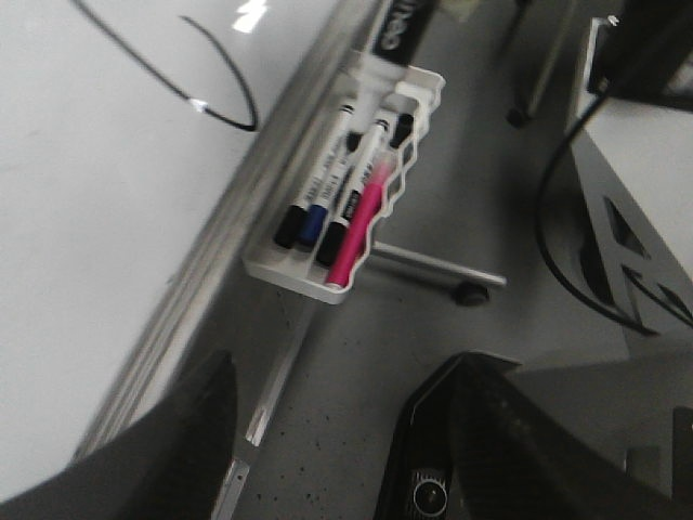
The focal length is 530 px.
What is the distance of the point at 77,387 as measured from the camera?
18.2 centimetres

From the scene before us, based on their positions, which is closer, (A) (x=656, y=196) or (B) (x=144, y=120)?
(B) (x=144, y=120)

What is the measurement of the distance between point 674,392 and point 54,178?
0.485 m

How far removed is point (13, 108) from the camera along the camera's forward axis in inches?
7.29

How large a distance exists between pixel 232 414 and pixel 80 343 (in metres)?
0.105

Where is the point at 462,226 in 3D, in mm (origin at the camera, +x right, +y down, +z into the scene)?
(274, -27, 1264)

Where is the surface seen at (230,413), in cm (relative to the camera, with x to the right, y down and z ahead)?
(-2.3, 3.4, 10.3)

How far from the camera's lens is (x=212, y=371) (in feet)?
0.324

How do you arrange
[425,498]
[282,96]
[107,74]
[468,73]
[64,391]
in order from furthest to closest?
1. [468,73]
2. [425,498]
3. [282,96]
4. [107,74]
5. [64,391]

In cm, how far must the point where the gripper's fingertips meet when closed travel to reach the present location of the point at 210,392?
3.5

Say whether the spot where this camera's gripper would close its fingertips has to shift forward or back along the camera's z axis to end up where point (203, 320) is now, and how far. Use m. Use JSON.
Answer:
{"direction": "forward", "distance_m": 0.093}

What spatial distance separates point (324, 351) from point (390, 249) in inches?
10.74

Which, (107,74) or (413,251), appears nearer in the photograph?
(107,74)

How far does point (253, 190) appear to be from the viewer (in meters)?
0.237

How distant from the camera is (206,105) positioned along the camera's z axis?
0.233 m

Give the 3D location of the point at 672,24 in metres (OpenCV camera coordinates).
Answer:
(0.203, -0.133, 0.335)

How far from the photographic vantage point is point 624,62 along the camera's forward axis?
38.9cm

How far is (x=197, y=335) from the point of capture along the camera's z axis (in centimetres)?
20.8

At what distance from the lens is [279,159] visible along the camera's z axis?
0.814 feet

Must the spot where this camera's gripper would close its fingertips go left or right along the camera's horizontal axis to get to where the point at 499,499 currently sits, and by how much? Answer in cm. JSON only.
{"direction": "right", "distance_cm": 2.5}

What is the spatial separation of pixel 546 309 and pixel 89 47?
1.131 m

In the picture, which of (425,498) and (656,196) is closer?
(656,196)

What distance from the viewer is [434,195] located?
4.270ft

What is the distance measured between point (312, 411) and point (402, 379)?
0.631 feet

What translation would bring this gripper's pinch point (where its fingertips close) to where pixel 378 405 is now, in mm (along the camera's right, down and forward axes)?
(63, 301, 951)

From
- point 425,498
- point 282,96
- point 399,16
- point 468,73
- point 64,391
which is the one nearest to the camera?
point 64,391
